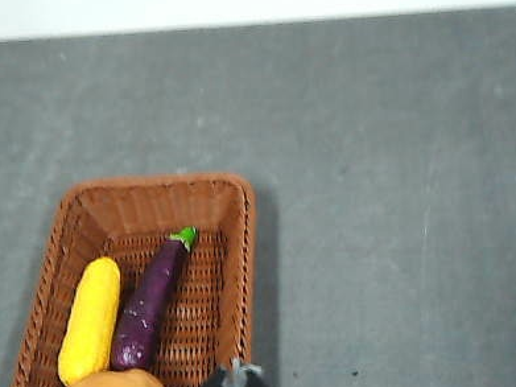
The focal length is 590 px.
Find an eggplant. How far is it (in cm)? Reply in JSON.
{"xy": [137, 333], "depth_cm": 50.5}
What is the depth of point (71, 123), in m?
0.749
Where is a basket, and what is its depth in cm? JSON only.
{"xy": [119, 218], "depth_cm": 61.5}
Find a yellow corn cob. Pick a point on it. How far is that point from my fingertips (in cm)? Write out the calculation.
Where the fingertips would meet: at (239, 381), depth ~ 13.4 cm
Yellow corn cob: at (85, 353), depth ~ 49.7 cm
Forward = object depth - fingertip depth = 49.7 - 13.4 = 36.3 cm
Right of the fingertips ~ -12.9 cm
Down from the fingertips ~ 4.7 cm
Total distance = sqrt(forward**2 + right**2 + down**2) = sqrt(36.3**2 + (-12.9)**2 + 4.7**2) = 38.8 cm
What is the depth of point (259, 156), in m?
0.689
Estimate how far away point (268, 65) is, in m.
0.779
